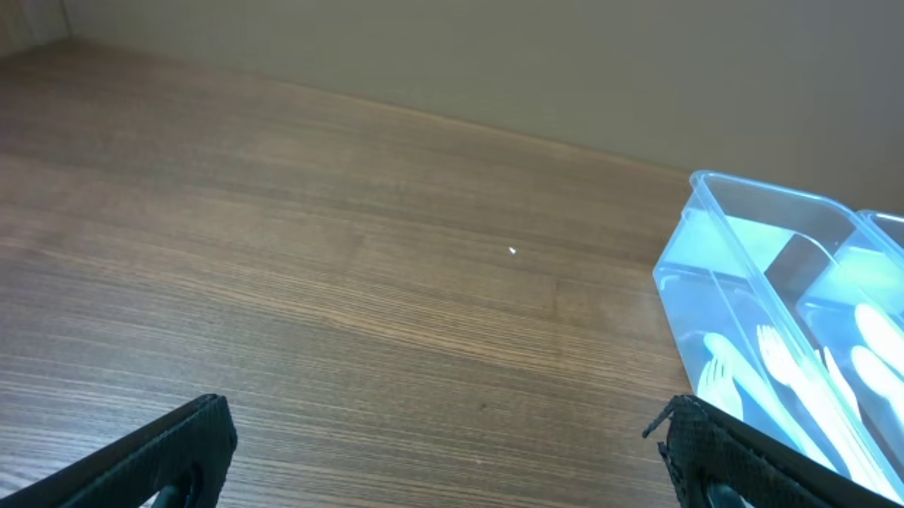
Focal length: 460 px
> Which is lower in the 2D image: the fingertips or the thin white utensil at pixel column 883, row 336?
The fingertips are lower in the 2D image.
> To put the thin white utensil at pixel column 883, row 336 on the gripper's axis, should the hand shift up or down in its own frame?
To aim directly at the thin white utensil at pixel column 883, row 336, the end effector must shift, in its own frame, down.
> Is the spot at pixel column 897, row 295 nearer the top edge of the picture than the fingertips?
Yes.
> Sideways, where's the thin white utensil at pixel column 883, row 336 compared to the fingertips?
Laterally, the thin white utensil at pixel column 883, row 336 lies away from the gripper tips by 0.31 m to the right.
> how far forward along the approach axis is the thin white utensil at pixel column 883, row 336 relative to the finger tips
The fingertips would come level with the thin white utensil at pixel column 883, row 336 after a forward move of 0.19 m.
